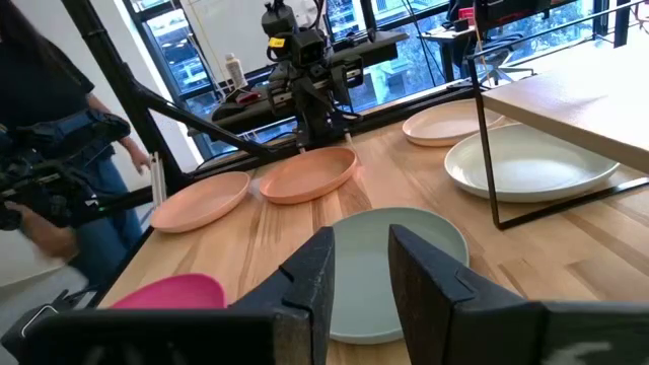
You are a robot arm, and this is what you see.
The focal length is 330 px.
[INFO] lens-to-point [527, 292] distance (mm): 273
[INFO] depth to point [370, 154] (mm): 632
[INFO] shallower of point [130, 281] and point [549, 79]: point [549, 79]
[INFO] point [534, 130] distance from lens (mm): 478
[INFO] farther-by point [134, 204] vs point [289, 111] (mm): 208
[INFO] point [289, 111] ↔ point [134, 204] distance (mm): 489
